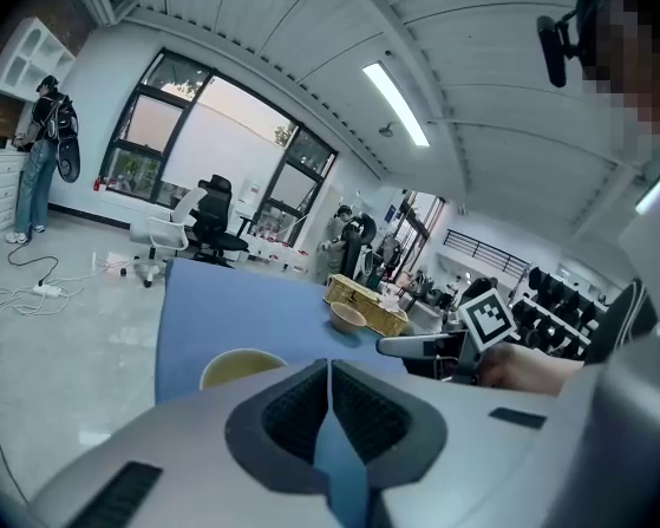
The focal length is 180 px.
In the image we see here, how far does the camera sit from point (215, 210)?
6.281 ft

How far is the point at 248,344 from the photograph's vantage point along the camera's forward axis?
284 mm

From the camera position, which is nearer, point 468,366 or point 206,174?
point 468,366

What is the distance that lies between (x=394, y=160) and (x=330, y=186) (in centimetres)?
140.4

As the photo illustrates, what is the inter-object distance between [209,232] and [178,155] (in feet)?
4.600

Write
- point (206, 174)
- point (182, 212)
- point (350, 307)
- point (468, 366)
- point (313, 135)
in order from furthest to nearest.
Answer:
point (313, 135) → point (206, 174) → point (182, 212) → point (350, 307) → point (468, 366)

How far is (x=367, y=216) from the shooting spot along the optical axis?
974 mm

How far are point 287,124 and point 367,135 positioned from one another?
141.8cm

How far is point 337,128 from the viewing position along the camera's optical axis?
2.732 meters

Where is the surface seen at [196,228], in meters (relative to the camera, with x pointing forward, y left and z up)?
(1.684, 1.473, 0.406)

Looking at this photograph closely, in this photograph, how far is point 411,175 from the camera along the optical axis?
3322 millimetres

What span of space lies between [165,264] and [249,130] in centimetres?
235.7

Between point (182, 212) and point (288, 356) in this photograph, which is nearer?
point (288, 356)

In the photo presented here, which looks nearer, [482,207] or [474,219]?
[482,207]

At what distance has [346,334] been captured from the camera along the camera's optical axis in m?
0.486

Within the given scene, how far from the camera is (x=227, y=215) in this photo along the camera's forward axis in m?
2.104

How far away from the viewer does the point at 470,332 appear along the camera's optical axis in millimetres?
191

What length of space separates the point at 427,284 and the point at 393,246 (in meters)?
1.506

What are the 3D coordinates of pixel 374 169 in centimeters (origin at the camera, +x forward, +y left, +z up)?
(356.0, -96.9, 204.4)

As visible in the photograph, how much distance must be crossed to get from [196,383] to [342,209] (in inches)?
117.12

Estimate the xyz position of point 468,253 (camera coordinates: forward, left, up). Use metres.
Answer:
(4.306, -3.873, 0.327)

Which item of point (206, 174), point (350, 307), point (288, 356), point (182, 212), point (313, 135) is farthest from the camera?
point (313, 135)

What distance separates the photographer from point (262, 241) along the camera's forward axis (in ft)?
9.206
